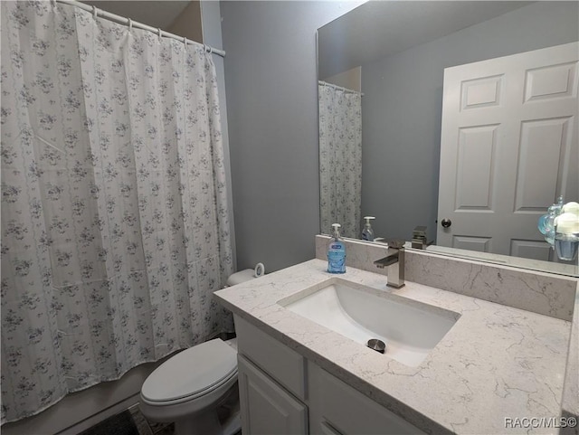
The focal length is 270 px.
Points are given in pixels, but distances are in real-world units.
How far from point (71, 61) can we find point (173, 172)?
63 centimetres

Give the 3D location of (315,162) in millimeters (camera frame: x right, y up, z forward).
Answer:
(126, 269, 1339)

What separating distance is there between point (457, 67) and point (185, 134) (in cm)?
131

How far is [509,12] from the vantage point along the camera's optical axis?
2.58ft

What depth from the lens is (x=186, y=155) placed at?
1564 millimetres

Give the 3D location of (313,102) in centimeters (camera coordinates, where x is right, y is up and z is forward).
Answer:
(11, 54, 130)

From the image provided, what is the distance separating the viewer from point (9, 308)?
1.15 m

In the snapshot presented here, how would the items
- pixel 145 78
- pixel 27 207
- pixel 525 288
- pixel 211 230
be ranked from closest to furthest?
1. pixel 525 288
2. pixel 27 207
3. pixel 145 78
4. pixel 211 230

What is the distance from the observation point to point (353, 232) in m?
1.22

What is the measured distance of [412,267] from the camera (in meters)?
1.00

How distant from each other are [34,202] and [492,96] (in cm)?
175

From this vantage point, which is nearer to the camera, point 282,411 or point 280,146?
point 282,411

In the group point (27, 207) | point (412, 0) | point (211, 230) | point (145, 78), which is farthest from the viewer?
point (211, 230)

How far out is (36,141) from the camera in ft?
3.87

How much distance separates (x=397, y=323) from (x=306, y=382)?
0.36 meters

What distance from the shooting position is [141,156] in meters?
1.41

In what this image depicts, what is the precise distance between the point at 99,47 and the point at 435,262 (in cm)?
170

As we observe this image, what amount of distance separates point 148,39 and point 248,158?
2.52 ft

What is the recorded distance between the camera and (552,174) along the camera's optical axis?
0.75m

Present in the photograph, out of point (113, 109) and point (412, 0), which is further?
point (113, 109)

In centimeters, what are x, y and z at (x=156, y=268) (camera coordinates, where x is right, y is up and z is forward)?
(-72, -27, 149)

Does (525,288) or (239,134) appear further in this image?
(239,134)

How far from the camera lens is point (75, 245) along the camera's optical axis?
128cm
